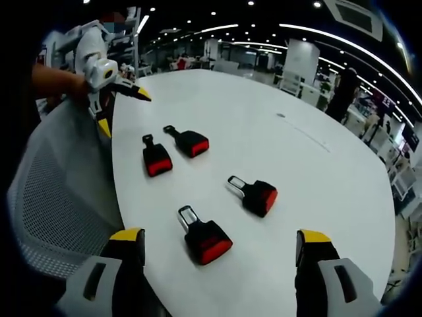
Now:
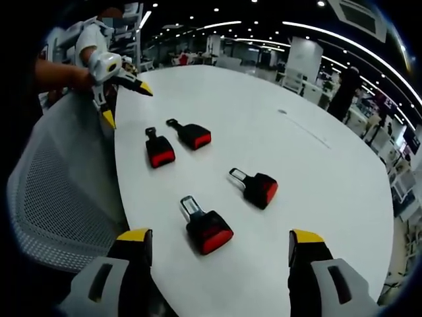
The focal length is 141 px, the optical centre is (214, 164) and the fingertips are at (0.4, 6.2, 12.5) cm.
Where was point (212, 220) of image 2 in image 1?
[211, 230]
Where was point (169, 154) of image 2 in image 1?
[166, 162]
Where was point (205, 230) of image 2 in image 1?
[204, 241]
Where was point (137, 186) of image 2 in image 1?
[134, 195]
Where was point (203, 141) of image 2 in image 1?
[200, 149]
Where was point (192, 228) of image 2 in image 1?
[190, 239]
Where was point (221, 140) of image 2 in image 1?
[219, 147]
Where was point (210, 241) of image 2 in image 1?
[209, 251]
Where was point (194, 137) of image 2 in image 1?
[192, 144]
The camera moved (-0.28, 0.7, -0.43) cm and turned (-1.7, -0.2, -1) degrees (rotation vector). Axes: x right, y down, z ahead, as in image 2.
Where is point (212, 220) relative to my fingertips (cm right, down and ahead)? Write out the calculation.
Same point in image 1: (211, 230)
Lens distortion: small
Corrected for the turn = (211, 230) rotated by (1.7, 0.2, 1) degrees = (210, 225)
Shift in y = 225 - 220 = 5 px, too small to triangulate
Depth by eye: about 17.4 cm
Right of the camera: about -0.3 cm
Down from the camera: about 7.3 cm
Offset = (right, down, depth) - fingertips = (-0.3, 7.3, 17.4) - (0.4, 6.2, 12.5) = (-0.7, 1.1, 4.9) cm
Would closing now pinch that exact spot? no
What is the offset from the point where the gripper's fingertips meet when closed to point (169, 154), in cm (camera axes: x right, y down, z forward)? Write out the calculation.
Same point in image 1: (166, 162)
Lens distortion: small
Corrected for the turn = (166, 162) rotated by (1.7, 0.2, 1) degrees = (167, 157)
Shift in y = 157 - 154 = 3 px, too small to triangulate
Depth by eye: about 26.3 cm
Right of the camera: about -8.7 cm
Down from the camera: about -2.0 cm
Offset = (right, down, depth) - fingertips = (-8.7, -2.0, 26.3) - (0.4, 6.2, 12.5) = (-9.1, -8.2, 13.8) cm
Would closing now pinch that exact spot? no
